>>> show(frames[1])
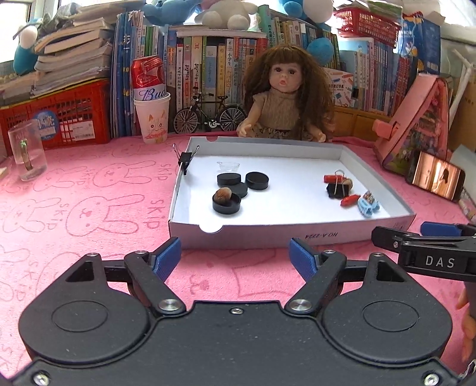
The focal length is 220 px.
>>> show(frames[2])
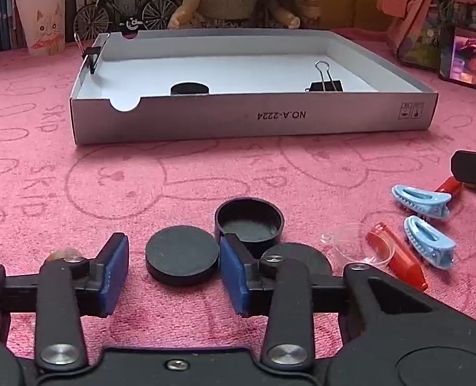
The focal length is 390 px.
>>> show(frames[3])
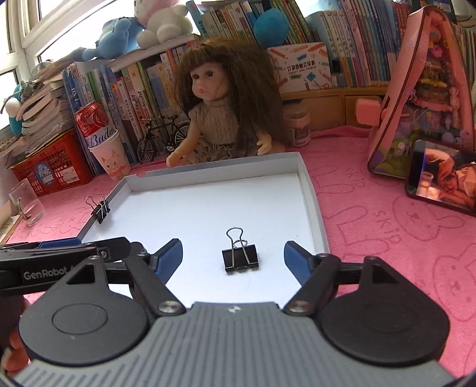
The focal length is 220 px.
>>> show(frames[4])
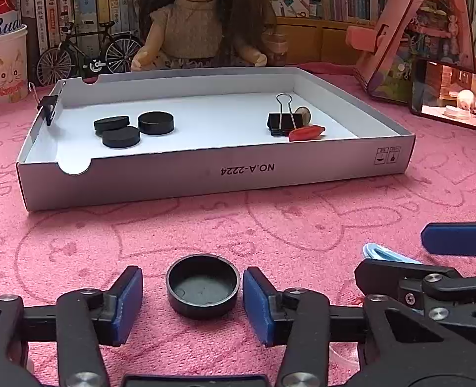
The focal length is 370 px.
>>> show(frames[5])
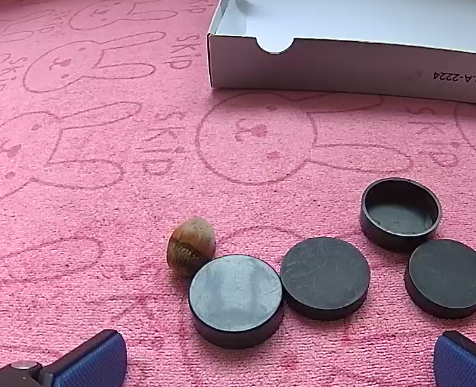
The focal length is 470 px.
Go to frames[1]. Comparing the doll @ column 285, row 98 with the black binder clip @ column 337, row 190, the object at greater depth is the doll.
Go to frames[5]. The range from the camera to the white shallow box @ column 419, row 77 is 10.2 inches.
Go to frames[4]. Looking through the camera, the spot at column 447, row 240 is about 7.4 inches away.
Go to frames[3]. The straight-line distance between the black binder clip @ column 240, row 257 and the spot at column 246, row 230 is 2.0 inches.
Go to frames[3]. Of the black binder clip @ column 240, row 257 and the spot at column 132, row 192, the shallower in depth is the black binder clip @ column 240, row 257.
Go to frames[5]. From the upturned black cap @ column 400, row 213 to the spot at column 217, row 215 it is 3.1 inches.
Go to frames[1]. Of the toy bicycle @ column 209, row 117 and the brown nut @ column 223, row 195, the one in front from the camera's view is the brown nut.
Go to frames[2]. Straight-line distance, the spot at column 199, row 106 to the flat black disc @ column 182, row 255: 4.9 inches.
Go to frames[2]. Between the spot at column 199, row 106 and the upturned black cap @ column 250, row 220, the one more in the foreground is the upturned black cap @ column 250, row 220.
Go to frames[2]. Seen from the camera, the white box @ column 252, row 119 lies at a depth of 10.9 inches.
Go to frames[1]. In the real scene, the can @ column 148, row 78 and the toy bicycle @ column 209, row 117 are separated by 7.4 inches, point to point.
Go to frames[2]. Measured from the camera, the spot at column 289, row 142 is 11.3 inches away.
